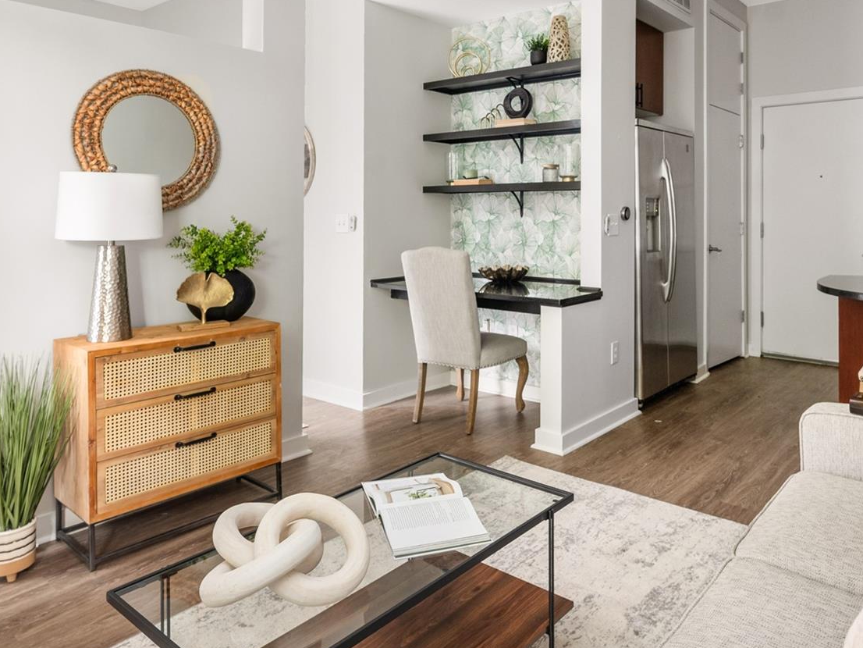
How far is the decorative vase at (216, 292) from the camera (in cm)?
284.0
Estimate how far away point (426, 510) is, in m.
1.626
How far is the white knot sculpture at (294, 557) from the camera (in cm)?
133.6
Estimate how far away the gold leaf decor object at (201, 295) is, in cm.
279.3
